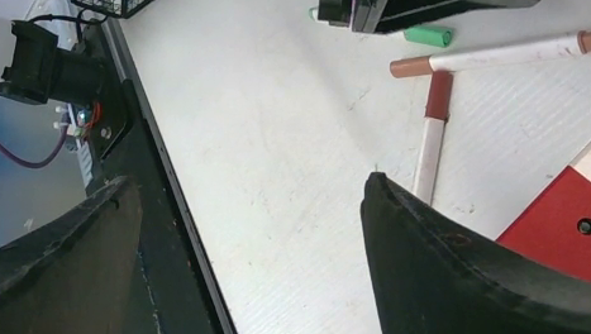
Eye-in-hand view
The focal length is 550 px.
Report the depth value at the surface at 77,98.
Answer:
Around 63.6 cm.
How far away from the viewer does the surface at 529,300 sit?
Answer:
About 7.0 cm.
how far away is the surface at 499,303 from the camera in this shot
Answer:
Depth: 7.0 cm.
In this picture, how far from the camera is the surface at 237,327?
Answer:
45.0 cm.
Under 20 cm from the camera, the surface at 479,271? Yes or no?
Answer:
yes
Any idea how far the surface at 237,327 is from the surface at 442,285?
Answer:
38.5 cm or so.
